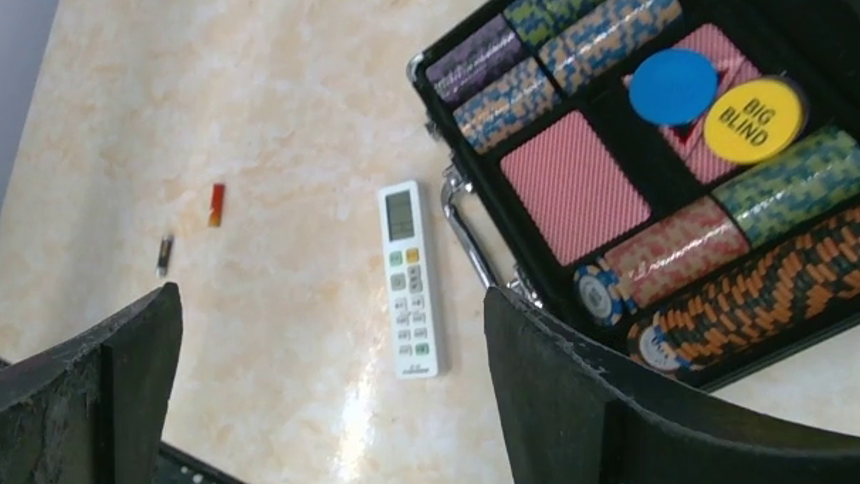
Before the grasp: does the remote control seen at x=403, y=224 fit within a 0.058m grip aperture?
Yes.
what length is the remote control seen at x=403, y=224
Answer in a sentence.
That's around 0.148m.
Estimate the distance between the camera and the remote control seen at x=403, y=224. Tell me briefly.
Roughly 0.477m.
